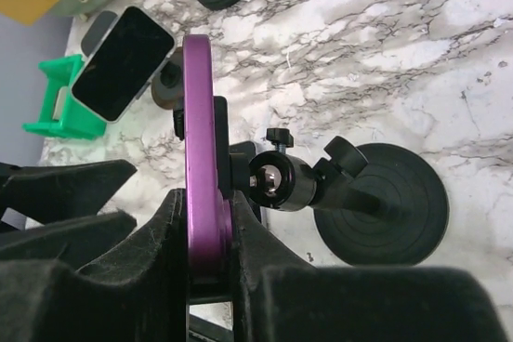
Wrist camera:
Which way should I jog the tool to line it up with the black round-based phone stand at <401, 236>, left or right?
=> right
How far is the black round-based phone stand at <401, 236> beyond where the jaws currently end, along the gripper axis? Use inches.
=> 2.3
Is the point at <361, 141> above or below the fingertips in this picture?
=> above
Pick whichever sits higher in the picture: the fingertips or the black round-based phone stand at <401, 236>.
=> the fingertips
